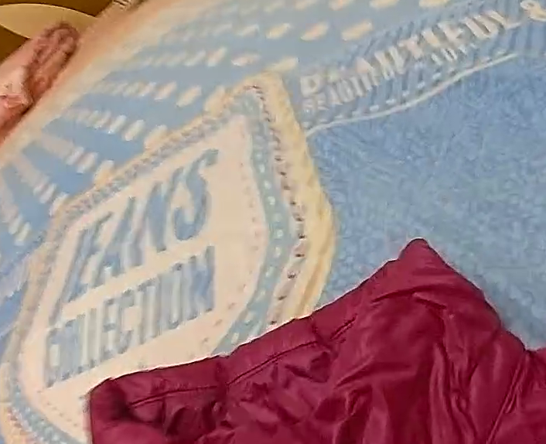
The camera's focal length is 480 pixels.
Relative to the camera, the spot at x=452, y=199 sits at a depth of 22.2cm.
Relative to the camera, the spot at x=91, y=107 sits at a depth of 67.5cm.
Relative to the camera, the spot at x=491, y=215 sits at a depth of 20.5cm.
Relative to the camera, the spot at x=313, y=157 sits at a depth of 29.6cm.
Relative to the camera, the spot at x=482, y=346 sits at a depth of 13.2cm.
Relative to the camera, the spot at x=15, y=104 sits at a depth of 101.6cm.
